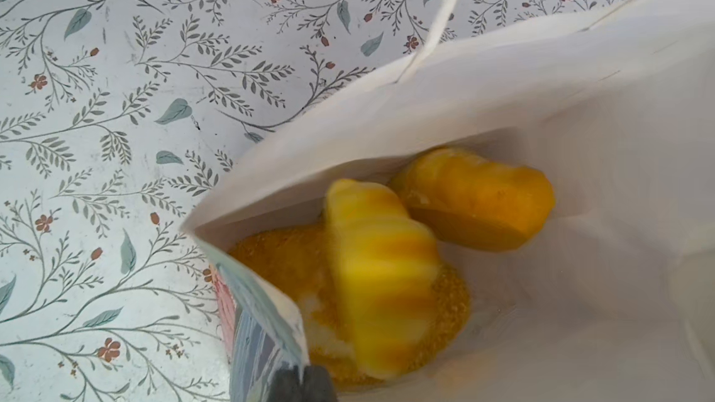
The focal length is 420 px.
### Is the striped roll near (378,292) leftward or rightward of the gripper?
Looks like right.

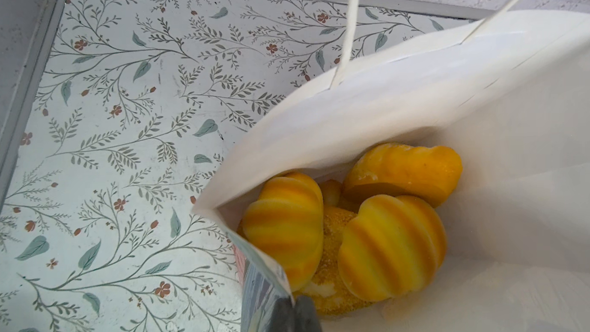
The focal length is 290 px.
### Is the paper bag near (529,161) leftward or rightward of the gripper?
Looks like right.

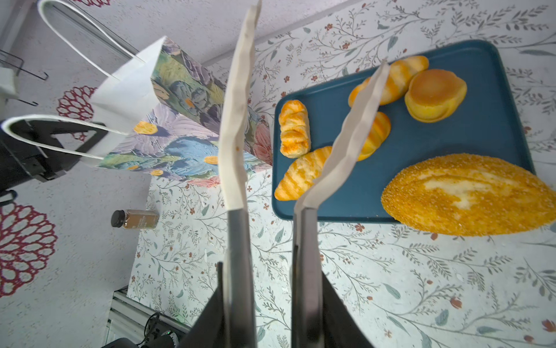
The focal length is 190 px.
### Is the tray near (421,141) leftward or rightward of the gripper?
Looks like right.

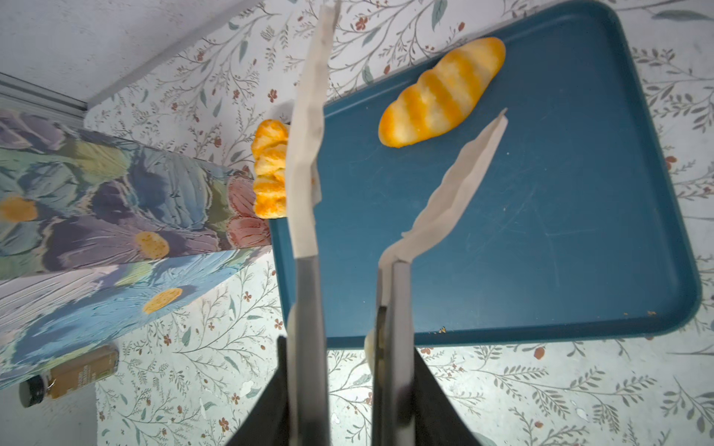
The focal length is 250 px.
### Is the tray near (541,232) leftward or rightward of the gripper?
Looks like right.

